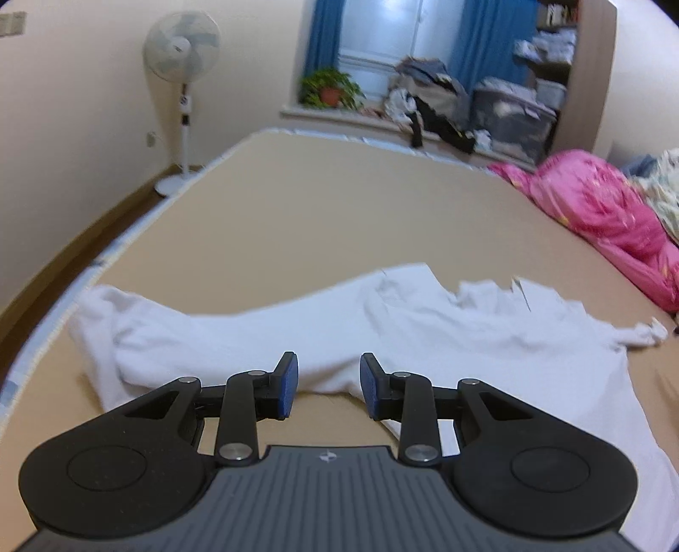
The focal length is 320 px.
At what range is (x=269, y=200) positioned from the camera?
2.065ft

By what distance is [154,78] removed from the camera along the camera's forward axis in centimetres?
133.1

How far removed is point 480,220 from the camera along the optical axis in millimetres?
759

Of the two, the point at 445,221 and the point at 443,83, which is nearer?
the point at 445,221

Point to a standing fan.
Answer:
(185, 80)

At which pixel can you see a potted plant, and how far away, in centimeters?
(331, 89), 191.3 centimeters

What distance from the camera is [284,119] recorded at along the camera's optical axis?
1.77 m

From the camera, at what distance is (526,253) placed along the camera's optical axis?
2.138 feet

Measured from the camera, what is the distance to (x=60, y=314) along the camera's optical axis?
0.29m

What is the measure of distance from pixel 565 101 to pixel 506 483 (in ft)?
8.55

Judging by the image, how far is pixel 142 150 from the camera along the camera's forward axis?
4.946ft

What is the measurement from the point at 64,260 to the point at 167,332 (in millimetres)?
1328

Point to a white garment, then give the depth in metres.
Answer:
(382, 336), 0.343 metres

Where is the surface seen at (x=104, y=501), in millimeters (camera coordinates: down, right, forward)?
(41, -43, 37)

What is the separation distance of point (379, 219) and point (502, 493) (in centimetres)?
61.6

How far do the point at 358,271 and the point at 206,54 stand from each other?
5.286 feet

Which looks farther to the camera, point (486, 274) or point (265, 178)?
point (265, 178)

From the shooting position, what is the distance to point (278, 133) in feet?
4.00

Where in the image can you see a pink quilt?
[603, 212]

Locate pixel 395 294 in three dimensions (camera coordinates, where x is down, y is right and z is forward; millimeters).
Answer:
(12, 83, 403)

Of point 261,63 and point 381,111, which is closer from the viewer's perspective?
point 261,63
